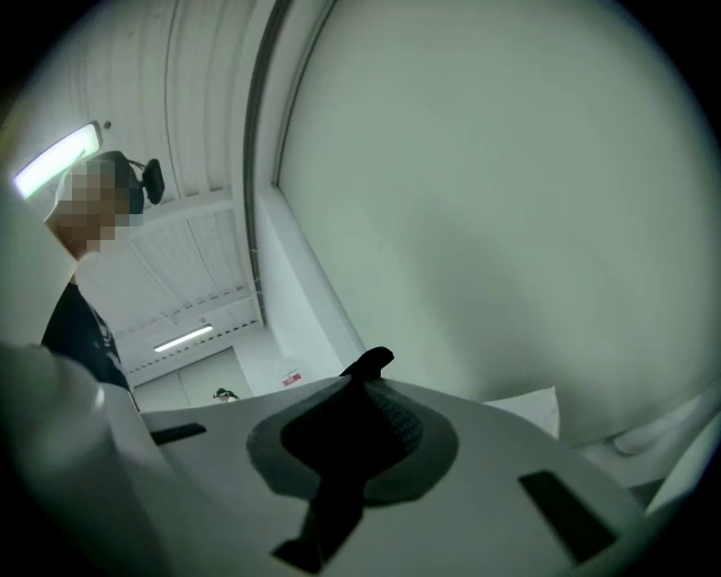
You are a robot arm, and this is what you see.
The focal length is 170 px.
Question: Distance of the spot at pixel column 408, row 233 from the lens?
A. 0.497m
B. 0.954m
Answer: A

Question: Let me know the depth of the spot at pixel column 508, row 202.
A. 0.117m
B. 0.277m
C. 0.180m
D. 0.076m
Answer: B

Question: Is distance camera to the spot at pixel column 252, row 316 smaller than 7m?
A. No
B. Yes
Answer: B

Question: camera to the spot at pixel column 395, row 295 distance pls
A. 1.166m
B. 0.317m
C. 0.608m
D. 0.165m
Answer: C

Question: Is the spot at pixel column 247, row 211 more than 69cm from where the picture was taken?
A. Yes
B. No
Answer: A

